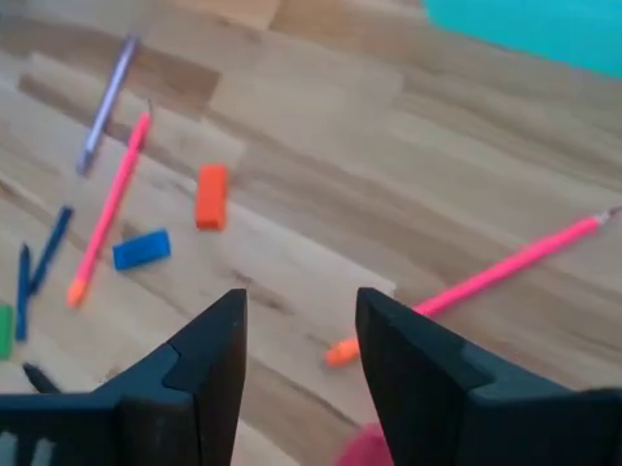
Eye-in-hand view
Should the operator aim the camera further right or left to frame the red-orange eraser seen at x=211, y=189 in the middle? -> Left.
To approach the red-orange eraser from its side facing toward the gripper, should you come in from the left or right, in the camera's view? -> Right.
